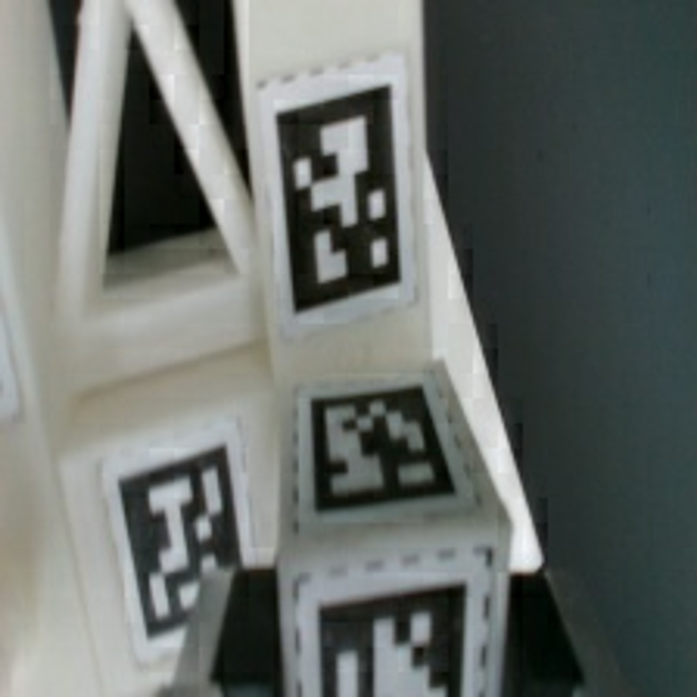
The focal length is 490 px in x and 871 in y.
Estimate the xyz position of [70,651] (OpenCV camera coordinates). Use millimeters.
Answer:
(-56, 34, 97)

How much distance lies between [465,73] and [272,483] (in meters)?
0.13

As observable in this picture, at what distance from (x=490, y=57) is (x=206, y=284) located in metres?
0.13

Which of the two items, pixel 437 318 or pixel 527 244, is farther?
pixel 527 244

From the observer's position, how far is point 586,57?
18.8cm

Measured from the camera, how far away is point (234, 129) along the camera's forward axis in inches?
6.90

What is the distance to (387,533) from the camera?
0.213 feet

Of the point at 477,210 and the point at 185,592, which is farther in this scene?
the point at 477,210

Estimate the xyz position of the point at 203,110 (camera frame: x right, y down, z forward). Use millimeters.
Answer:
(-28, -25, 93)

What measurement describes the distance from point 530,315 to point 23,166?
17.7 cm

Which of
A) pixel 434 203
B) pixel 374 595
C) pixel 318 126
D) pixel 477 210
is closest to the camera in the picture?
pixel 374 595

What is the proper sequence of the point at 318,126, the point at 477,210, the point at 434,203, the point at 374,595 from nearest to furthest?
the point at 374,595 → the point at 318,126 → the point at 434,203 → the point at 477,210

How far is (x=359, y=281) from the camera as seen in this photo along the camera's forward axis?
9.2 cm

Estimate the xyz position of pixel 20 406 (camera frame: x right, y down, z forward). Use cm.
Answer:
(-5.9, 0.6, 8.7)

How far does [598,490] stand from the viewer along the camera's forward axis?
22.5 centimetres

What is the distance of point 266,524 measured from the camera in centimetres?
9.9

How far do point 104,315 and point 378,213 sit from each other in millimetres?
54

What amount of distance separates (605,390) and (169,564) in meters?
0.19

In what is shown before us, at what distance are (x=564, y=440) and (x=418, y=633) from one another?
0.17m

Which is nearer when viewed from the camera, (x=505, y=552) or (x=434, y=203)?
(x=505, y=552)

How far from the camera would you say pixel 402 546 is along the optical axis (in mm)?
65

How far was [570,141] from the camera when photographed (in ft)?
0.64

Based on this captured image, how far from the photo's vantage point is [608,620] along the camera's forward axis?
0.24 metres
